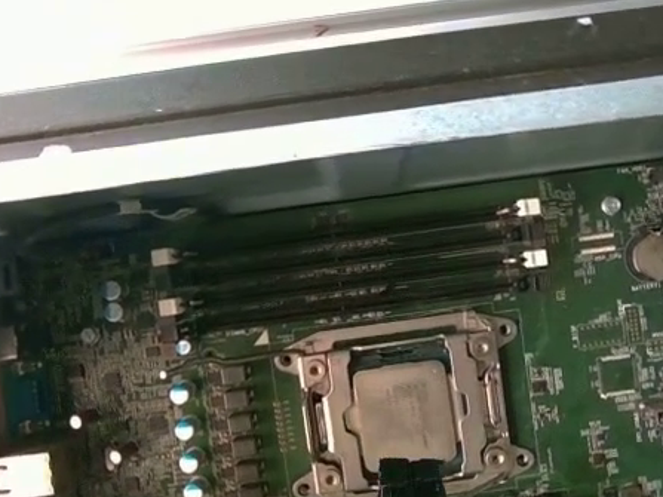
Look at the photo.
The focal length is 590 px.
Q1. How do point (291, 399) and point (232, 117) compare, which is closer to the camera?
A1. point (232, 117)

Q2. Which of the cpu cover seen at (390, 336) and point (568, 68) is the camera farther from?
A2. the cpu cover seen at (390, 336)

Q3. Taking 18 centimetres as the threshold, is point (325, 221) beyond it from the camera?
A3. yes

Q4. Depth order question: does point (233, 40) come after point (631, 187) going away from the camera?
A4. yes

